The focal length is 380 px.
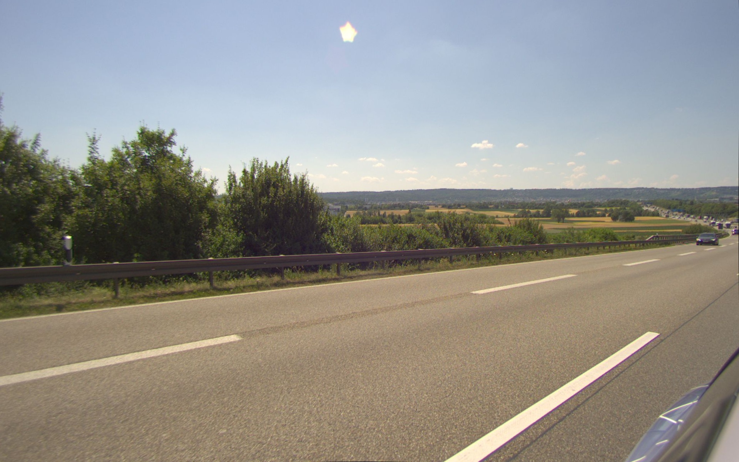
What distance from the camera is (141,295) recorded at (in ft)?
26.3

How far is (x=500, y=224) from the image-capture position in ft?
88.5

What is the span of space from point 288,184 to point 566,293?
10.6 metres

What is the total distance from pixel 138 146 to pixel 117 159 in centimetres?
84

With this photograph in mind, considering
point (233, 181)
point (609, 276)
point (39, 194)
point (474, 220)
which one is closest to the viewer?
point (39, 194)

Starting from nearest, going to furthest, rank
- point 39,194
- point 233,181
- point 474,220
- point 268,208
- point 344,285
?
point 344,285 → point 39,194 → point 268,208 → point 233,181 → point 474,220

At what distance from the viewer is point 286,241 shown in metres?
14.6

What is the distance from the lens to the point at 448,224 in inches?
930

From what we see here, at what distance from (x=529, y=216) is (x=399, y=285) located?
22565 mm

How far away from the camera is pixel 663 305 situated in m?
7.50

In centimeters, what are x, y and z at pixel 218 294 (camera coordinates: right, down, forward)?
(-335, 149, 872)

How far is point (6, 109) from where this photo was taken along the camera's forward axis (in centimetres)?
1050

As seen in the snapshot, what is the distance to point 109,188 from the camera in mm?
11673

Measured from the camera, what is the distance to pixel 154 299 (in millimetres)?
8014

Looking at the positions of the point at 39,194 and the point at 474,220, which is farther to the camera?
the point at 474,220

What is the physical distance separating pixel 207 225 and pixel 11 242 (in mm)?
5162

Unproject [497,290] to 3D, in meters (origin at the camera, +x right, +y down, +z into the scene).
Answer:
(3.24, 1.50, 9.36)

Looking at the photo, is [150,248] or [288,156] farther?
[288,156]

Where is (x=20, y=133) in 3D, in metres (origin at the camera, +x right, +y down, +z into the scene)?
(-9.41, -2.46, 10.47)

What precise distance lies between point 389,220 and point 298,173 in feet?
15.0

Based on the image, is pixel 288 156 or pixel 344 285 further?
pixel 288 156

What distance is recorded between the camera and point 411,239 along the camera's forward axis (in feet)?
62.2

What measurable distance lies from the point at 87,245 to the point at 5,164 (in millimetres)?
2700
